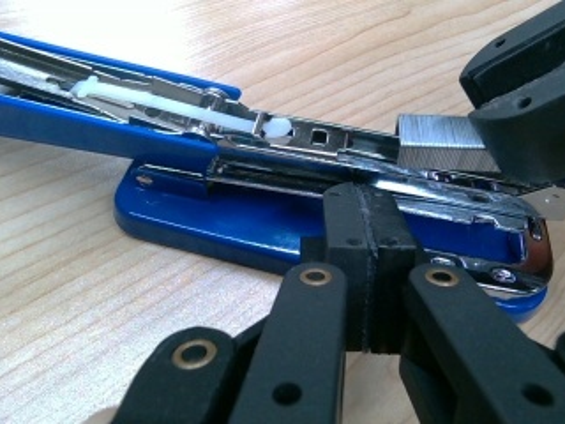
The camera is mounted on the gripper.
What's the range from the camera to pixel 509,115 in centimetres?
7.3 centimeters.
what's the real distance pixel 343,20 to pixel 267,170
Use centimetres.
13.2 centimeters.
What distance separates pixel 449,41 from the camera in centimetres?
19.7 centimeters.
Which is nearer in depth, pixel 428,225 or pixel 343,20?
Pixel 428,225.
